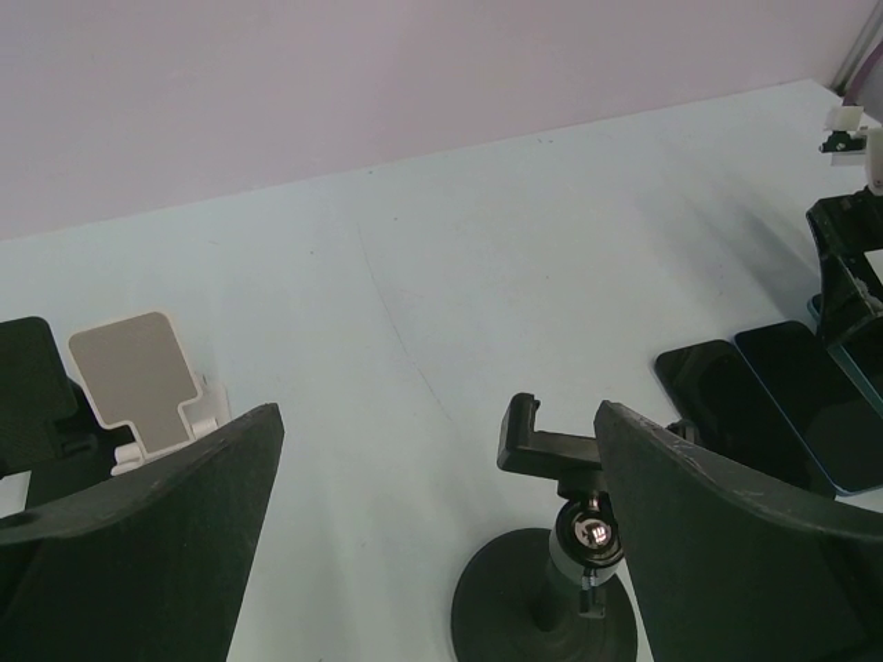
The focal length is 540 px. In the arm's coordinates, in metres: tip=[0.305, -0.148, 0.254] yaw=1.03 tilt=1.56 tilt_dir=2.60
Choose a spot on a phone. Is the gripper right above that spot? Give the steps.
Phone: at (838, 426)
Going straight down, the gripper lands at: (451, 601)
Gap right in the image ≈ 0.295 m
Gap up in the image ≈ 0.119 m
Image right, in the arm's axes = (cos(yaw), sin(yaw)) = (cos(1.03), sin(1.03)) = (0.515, 0.857)
Image up, in the arm's axes = (-sin(yaw), cos(yaw)) = (-0.857, 0.515)
Move = gap right × image right + gap up × image up = 0.295 × (0.515, 0.857) + 0.119 × (-0.857, 0.515) = (0.050, 0.314) m
Goal = tip + move = (0.305, -0.148) + (0.050, 0.314) = (0.355, 0.166) m
Distance to move = √(0.050² + 0.314²) = 0.318 m
Lined up (within 0.02 m)? 0.318 ≥ 0.02, so no
